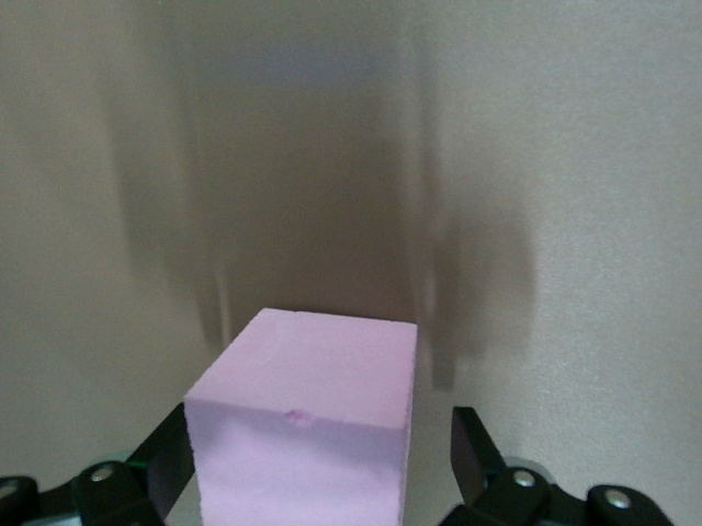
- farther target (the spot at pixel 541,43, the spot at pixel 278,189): spot at pixel 278,189
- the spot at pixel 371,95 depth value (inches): 5.4
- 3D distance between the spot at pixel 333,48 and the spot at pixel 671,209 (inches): 4.5
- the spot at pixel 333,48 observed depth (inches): 5.3
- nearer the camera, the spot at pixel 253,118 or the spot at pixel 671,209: spot at pixel 671,209
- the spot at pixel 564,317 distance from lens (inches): 5.7
